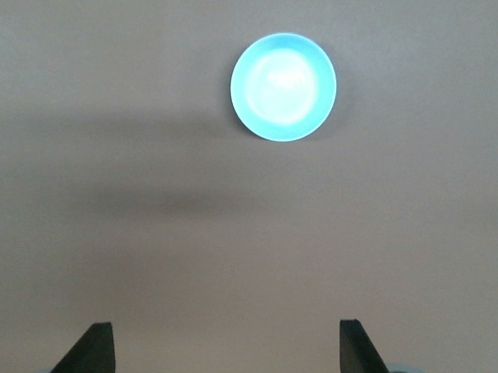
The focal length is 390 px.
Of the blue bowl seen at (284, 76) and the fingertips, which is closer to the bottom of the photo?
The fingertips
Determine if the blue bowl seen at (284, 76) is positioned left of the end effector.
Nope
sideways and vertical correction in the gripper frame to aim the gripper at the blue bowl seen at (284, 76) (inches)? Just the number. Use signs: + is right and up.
[2.0, 6.2]
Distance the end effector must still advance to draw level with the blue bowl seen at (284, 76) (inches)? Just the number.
12.4
